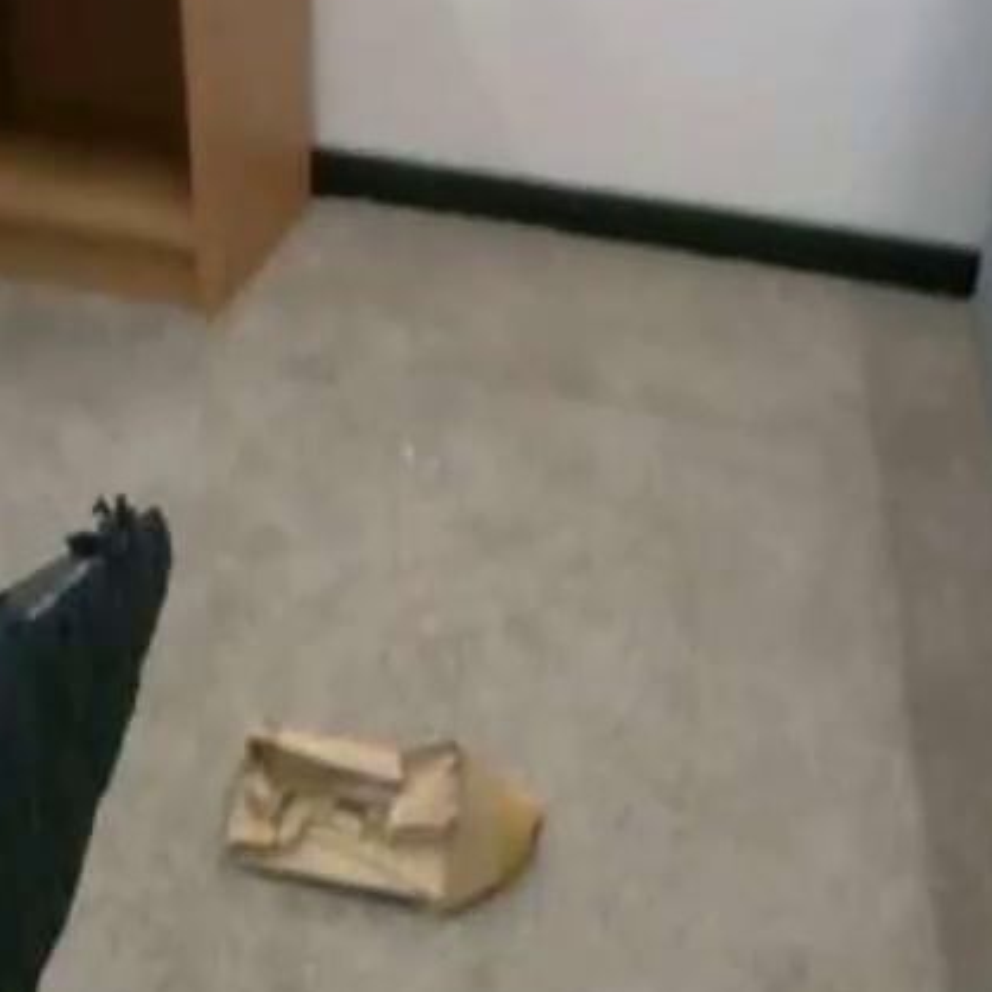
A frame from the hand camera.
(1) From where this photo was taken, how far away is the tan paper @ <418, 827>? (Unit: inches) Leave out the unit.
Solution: 25.8
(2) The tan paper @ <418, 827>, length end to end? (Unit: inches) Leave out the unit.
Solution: 6.9
